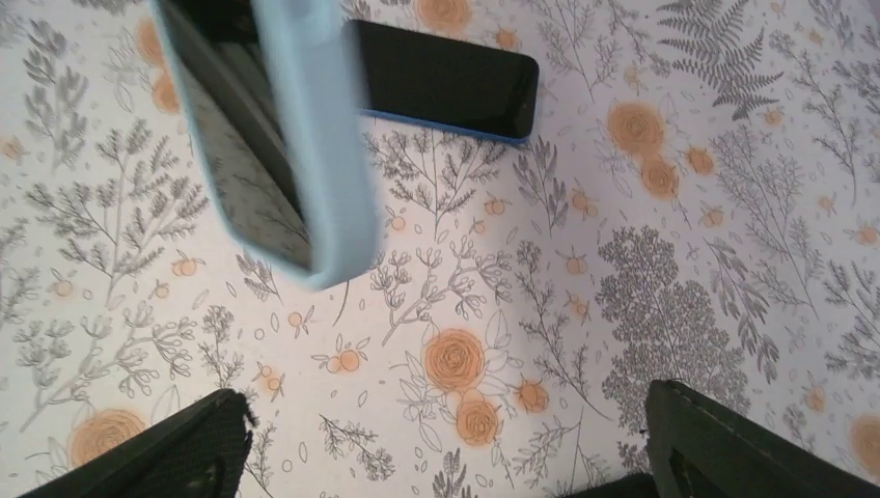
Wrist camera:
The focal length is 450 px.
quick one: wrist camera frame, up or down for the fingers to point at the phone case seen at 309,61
up
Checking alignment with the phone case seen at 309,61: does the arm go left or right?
left
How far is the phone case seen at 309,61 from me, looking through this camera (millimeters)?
61
